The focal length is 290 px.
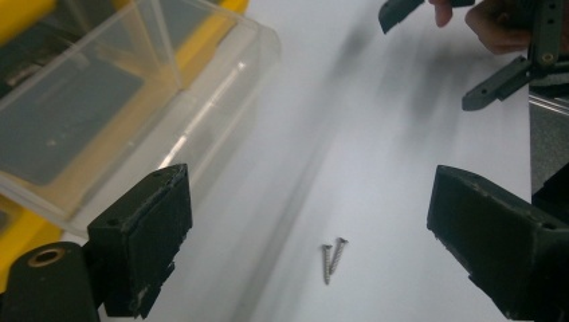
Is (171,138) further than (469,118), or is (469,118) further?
(469,118)

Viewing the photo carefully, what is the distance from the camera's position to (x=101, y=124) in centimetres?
17.1

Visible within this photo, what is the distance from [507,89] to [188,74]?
0.233 m

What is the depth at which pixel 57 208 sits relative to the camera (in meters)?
0.167

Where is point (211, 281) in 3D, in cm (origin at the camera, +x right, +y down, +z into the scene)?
(-4.4, 7.5, 17.9)

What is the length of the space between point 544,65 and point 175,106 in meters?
0.257

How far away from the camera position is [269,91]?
26.0 cm

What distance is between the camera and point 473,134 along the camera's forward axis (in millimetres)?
252

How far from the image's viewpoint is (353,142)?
0.239 m

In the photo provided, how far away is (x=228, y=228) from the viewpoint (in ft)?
0.644

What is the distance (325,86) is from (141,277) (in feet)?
0.769

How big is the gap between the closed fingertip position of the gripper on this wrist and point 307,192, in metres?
0.103

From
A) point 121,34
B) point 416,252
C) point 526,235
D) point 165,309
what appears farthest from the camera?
point 416,252

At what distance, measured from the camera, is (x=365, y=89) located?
269 millimetres

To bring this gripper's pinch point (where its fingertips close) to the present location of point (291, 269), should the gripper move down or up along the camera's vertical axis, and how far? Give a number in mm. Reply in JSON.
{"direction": "down", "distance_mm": 63}

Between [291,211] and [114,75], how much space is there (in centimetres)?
13.7

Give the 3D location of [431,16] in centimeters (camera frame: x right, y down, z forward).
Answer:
(17.1, -16.6, 33.2)

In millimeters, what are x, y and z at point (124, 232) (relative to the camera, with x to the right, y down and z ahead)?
(-33, 15, 61)

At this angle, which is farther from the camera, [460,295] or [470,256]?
[460,295]

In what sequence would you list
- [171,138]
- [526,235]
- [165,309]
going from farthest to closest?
[171,138]
[165,309]
[526,235]

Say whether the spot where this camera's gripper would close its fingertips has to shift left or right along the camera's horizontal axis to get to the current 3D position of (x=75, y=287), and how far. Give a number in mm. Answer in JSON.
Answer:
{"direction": "left", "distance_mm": 47}

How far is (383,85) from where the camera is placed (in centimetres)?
27.3

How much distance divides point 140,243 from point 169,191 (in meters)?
0.018

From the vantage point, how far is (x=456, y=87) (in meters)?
0.278

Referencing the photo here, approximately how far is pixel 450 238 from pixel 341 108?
186 millimetres

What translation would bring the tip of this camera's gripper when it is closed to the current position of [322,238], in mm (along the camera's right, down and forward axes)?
(16, 46, 85)
